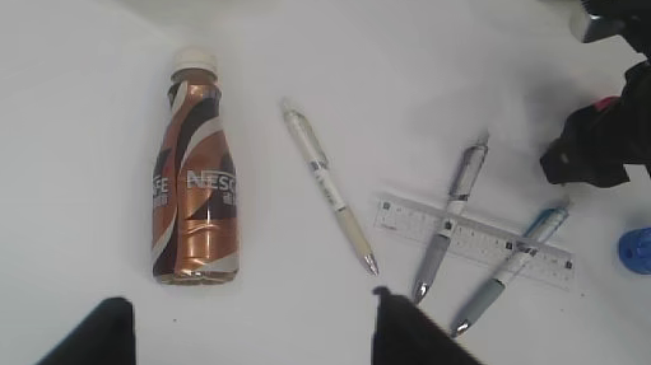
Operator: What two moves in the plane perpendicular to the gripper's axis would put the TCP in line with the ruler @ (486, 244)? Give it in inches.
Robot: 7.1 inches to the right, 5.9 inches down.
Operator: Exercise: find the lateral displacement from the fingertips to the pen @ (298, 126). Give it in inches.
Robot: 1.4 inches to the right.
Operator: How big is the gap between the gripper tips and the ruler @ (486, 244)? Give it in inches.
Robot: 16.0 inches.
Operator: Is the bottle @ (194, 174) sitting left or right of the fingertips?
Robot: Left.
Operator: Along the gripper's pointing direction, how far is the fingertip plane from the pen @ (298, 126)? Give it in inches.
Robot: 13.9 inches.
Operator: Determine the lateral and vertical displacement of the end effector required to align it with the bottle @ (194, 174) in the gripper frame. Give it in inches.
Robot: 1.4 inches to the left, 2.8 inches down.
